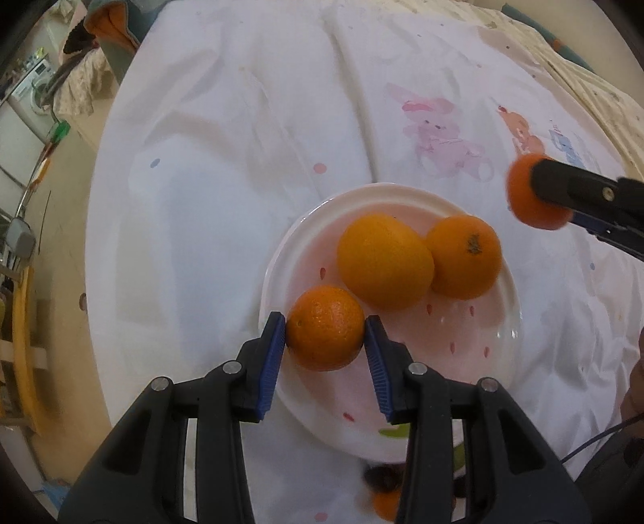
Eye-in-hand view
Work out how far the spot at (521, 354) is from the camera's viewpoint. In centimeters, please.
about 15.2 cm
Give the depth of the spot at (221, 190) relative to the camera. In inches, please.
about 6.9 in
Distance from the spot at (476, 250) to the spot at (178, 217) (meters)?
about 0.204 m
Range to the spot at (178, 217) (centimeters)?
about 15.5 cm
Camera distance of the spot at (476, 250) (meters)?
about 0.138 m
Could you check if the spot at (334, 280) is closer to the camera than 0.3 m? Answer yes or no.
yes
